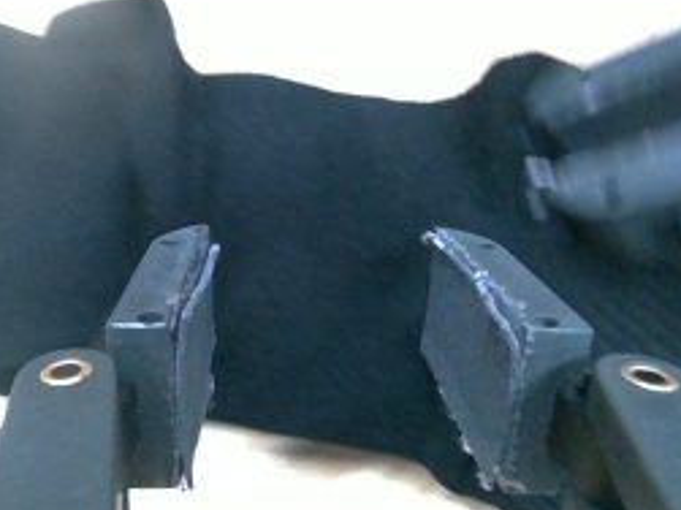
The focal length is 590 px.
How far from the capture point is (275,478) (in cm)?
10.9

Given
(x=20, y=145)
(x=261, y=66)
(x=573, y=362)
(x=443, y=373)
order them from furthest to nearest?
1. (x=261, y=66)
2. (x=20, y=145)
3. (x=443, y=373)
4. (x=573, y=362)

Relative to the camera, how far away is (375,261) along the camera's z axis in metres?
0.111

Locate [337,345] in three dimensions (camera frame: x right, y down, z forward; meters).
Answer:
(-0.001, 0.016, 0.103)

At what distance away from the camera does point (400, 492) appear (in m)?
0.112

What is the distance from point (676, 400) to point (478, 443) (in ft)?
0.083

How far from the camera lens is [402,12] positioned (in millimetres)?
164

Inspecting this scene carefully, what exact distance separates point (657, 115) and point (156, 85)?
3.81 inches

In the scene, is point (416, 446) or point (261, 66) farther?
point (261, 66)

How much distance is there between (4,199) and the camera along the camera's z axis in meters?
0.109

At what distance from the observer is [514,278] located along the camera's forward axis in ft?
0.271

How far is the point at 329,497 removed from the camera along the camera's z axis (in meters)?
0.109

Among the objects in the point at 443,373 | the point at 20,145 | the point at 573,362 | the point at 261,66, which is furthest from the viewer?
the point at 261,66

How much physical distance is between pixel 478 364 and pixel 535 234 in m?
0.037

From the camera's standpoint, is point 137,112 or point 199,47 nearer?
point 137,112

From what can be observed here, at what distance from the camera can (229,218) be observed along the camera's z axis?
0.370 ft

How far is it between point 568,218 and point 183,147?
74mm

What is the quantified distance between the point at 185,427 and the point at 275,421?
1.11 inches

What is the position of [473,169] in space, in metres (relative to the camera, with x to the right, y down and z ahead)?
(0.025, -0.017, 0.117)

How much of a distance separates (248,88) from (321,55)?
3.6 cm

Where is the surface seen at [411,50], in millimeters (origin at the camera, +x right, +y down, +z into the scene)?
(18, -55, 158)

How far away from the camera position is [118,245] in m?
0.109
